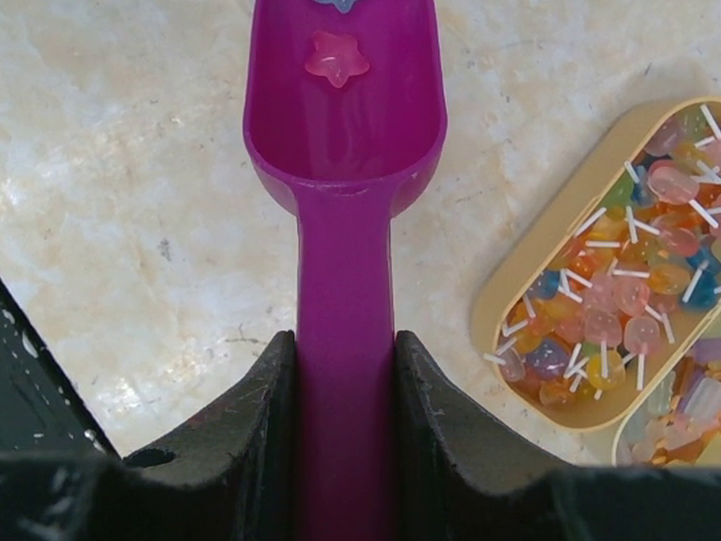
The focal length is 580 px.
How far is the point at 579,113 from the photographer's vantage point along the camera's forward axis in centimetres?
31.9

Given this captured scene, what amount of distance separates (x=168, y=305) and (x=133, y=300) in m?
0.018

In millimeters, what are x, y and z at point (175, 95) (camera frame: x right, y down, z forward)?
(-91, -86, 282)

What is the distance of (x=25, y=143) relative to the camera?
10.85 inches

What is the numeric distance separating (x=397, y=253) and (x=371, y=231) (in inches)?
7.21

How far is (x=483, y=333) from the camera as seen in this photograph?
1.014 feet

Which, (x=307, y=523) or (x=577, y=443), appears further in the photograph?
(x=577, y=443)

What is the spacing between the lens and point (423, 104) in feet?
0.552

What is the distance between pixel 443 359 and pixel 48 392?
0.218 meters

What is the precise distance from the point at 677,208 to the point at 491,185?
10.1cm

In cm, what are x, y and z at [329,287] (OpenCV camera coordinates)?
(-0.7, 0.4, 13.3)

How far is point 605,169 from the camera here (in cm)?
29.4

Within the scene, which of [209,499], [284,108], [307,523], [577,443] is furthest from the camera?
[577,443]

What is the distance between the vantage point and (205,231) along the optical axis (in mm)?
301

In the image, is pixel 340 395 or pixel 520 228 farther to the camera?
pixel 520 228

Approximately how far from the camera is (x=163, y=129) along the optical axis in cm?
28.5

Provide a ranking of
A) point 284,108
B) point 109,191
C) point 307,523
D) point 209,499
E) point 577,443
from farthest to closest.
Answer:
point 577,443
point 109,191
point 284,108
point 307,523
point 209,499

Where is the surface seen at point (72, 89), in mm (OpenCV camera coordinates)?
(-137, -86, 273)

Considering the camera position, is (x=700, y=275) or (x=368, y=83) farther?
(x=700, y=275)

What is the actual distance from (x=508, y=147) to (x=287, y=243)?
0.132 metres

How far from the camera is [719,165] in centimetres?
28.9

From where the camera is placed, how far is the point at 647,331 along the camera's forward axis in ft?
1.067

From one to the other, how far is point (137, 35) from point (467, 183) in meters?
0.183
